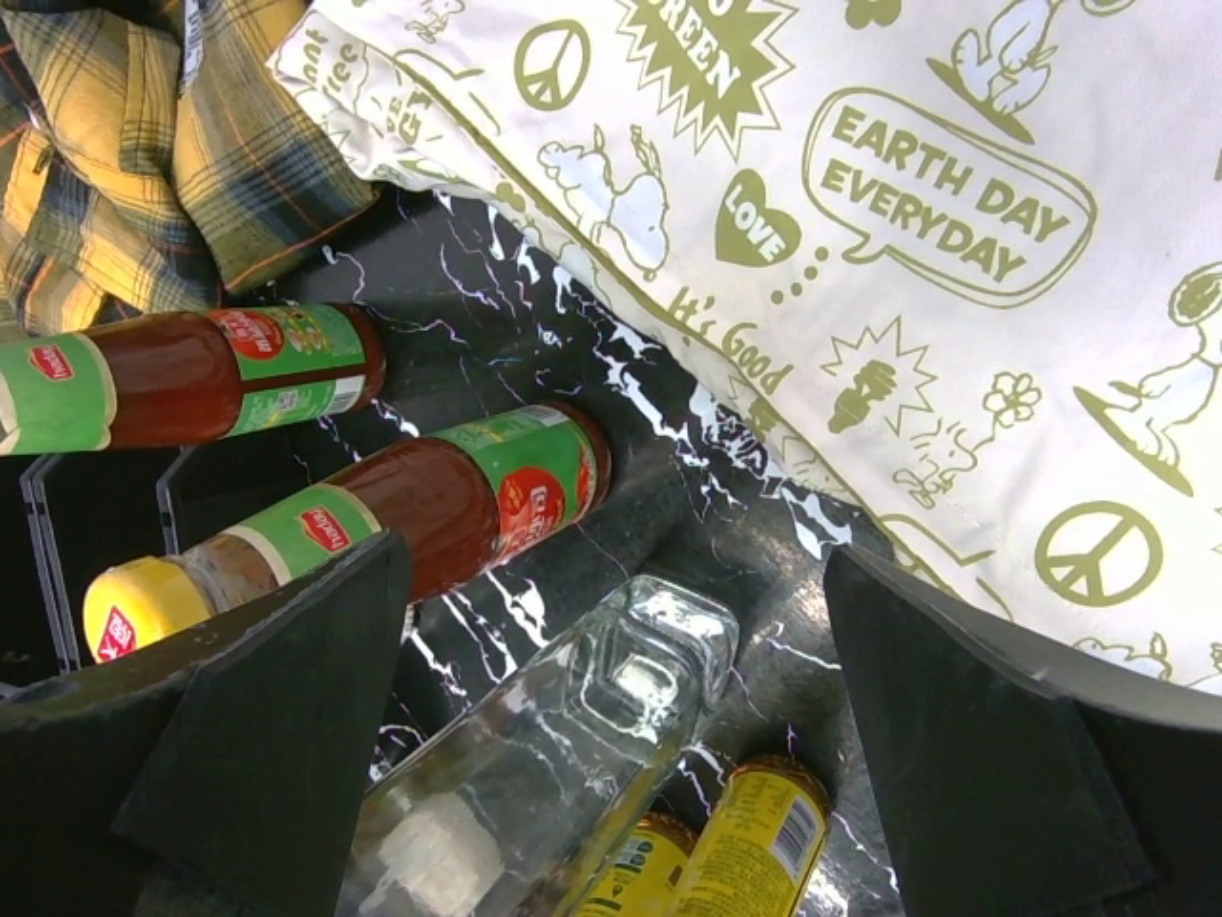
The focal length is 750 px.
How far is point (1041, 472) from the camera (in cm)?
20.4
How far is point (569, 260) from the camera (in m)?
0.289
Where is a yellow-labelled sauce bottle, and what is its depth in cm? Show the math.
Pixel: (757, 851)
Edge pixels: (707, 827), (811, 870)
Apparent size = sqrt((811 - 707)^2 + (870 - 827)^2) = 113 px
Actual size ≈ 4.1 cm
Distance from the camera = focal length * actual size / apparent size = 750 * 4.1 / 113 = 27.2 cm
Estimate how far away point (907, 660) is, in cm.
10.7
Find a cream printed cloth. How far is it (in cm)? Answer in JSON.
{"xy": [913, 228], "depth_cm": 20.2}
